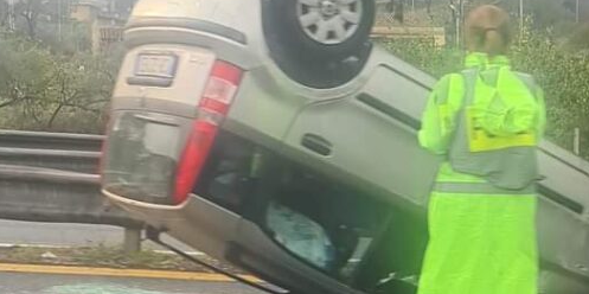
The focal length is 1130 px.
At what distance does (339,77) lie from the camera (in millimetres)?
5534

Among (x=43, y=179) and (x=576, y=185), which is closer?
(x=576, y=185)

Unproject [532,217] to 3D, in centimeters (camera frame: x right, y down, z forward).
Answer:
(105, 31, 498)

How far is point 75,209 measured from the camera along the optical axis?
8.00 meters

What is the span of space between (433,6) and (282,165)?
14355mm

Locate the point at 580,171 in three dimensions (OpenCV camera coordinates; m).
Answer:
(1.53, 0.13, 6.06)

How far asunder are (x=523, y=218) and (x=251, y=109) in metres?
1.37

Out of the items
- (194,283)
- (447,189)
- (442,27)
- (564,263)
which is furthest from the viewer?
(442,27)

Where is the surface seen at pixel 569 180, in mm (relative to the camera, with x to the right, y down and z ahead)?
(1454, 178, 5961)

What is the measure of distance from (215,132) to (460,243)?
4.19ft

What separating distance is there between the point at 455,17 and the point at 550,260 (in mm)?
10929

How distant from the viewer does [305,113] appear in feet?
17.9

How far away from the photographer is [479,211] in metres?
4.88

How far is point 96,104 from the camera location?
25898 mm

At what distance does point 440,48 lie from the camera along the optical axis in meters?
17.5

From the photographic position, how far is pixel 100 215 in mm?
7884

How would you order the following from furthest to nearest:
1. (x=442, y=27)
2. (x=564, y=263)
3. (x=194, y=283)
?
(x=442, y=27) > (x=194, y=283) > (x=564, y=263)

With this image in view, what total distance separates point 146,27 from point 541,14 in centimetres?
1457

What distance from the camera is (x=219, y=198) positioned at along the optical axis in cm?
552

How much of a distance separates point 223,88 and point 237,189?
1.76 feet

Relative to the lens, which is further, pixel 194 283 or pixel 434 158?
pixel 194 283

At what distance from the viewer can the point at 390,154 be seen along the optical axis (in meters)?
5.60

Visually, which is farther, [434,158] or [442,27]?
[442,27]
